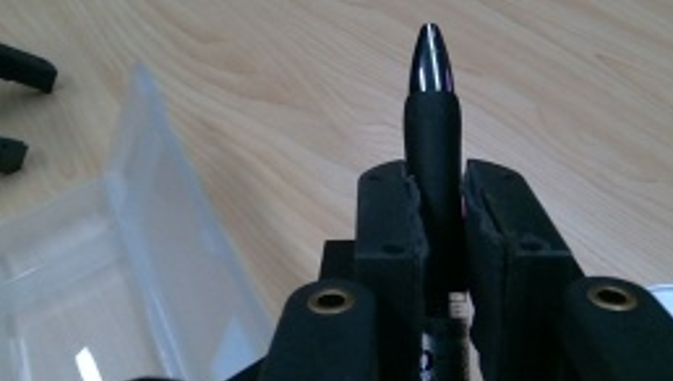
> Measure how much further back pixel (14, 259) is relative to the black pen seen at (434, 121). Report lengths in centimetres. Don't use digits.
Twenty-one centimetres
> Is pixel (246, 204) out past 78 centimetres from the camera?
No
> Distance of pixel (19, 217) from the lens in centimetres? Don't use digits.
Thirty-two centimetres
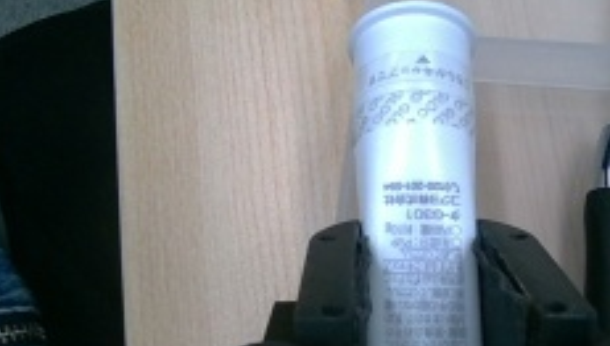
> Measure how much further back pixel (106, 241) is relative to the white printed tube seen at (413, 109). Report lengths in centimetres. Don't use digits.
Fourteen centimetres
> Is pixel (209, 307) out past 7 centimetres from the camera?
Yes
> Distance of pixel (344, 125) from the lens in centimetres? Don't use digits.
Fifteen centimetres
